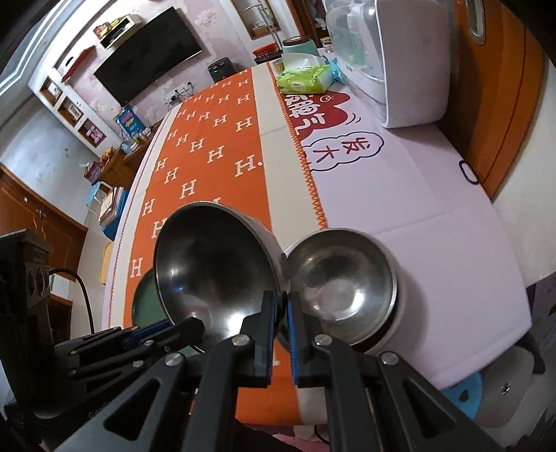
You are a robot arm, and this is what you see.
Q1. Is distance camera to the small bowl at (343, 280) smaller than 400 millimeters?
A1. Yes.

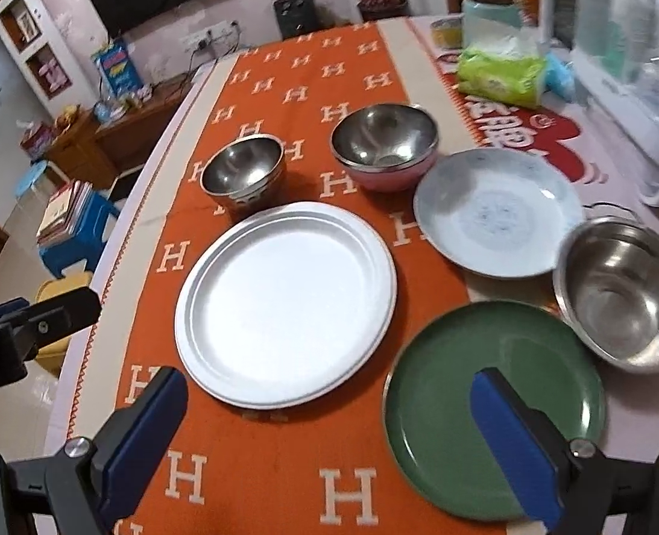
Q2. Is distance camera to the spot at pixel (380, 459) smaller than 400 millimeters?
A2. Yes.

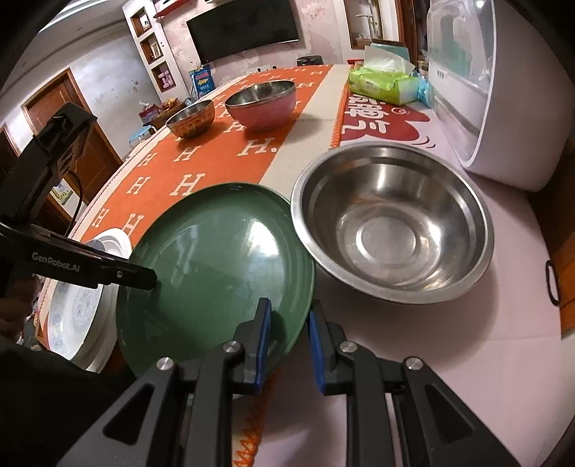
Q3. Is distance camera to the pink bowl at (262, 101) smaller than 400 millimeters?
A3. Yes.

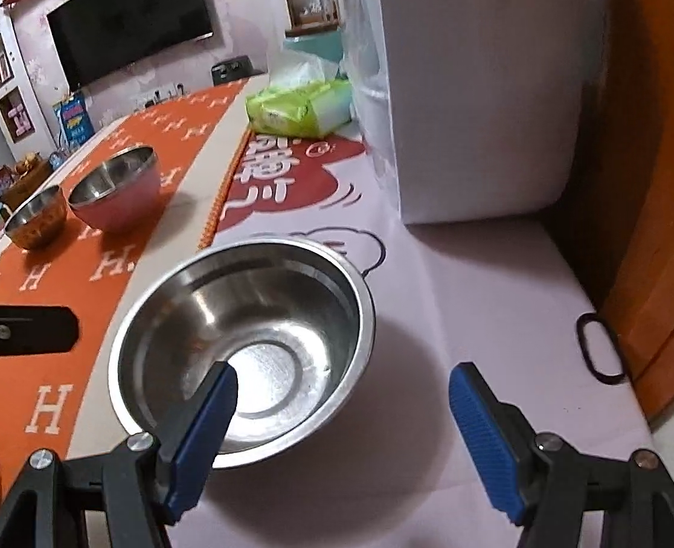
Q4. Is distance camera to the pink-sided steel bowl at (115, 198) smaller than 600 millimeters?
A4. Yes.

